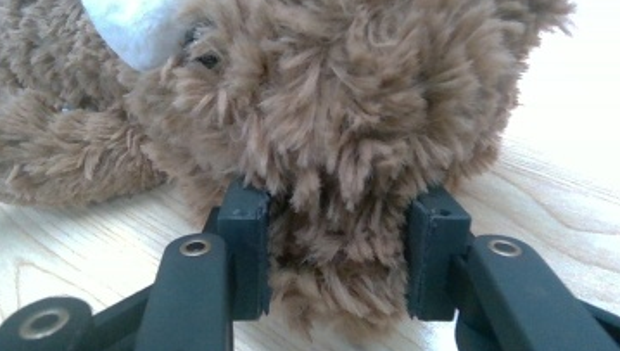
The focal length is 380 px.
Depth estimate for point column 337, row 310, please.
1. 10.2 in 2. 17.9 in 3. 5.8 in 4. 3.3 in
4
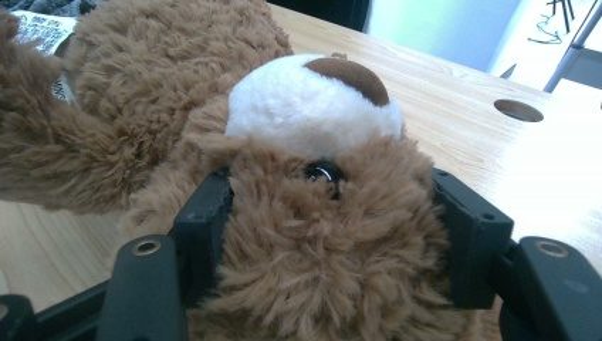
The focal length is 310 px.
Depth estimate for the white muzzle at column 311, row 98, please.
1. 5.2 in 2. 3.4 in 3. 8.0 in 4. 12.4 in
2
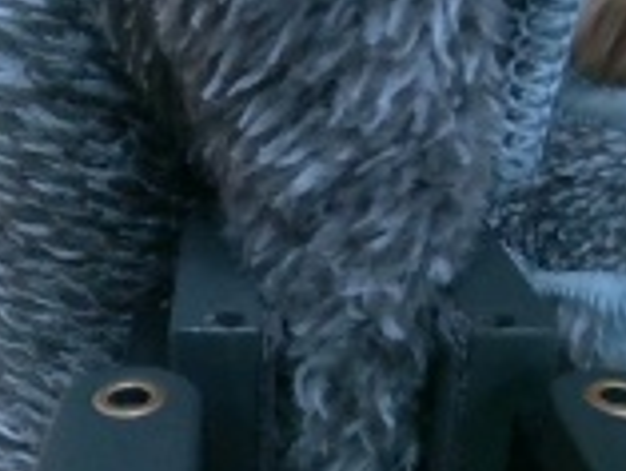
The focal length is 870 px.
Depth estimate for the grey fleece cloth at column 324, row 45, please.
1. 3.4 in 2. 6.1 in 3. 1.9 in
1
